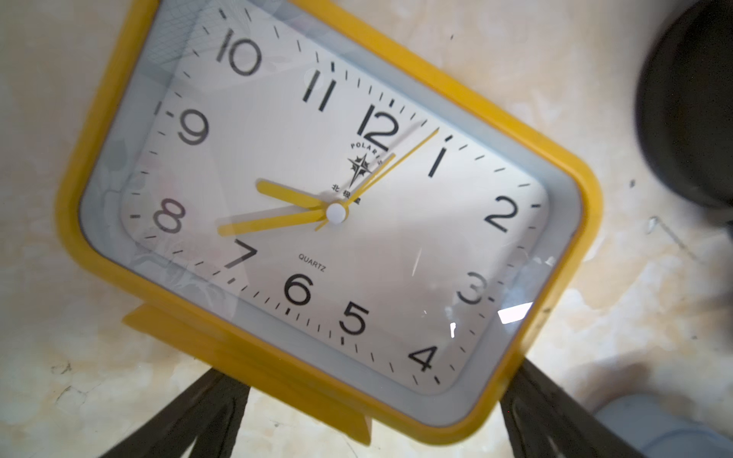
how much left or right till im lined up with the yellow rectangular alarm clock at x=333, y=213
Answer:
The side-to-side move that centers the gripper on the yellow rectangular alarm clock at x=333, y=213 is 0.012 meters to the left.
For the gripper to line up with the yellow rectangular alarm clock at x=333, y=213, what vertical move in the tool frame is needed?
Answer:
In the gripper's frame, the yellow rectangular alarm clock at x=333, y=213 sits relative to its pointing line, up or down, at 0.050 meters up.
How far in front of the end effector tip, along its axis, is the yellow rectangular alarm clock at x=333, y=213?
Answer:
Counting only the direction the gripper points, the yellow rectangular alarm clock at x=333, y=213 is ahead of the jaw tips by 0.017 meters.
